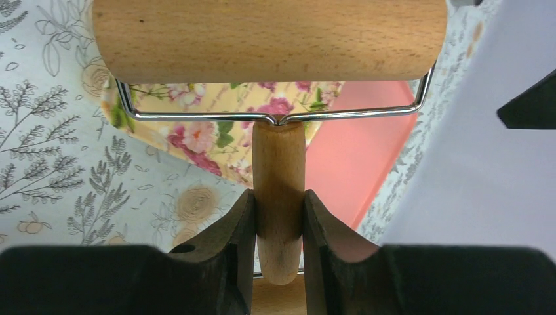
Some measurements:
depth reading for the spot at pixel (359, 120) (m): 0.416
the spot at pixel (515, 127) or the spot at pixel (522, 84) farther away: spot at pixel (522, 84)
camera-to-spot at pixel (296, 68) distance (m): 0.088
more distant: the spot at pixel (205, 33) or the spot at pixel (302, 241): spot at pixel (302, 241)
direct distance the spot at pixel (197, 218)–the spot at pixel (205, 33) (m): 0.248
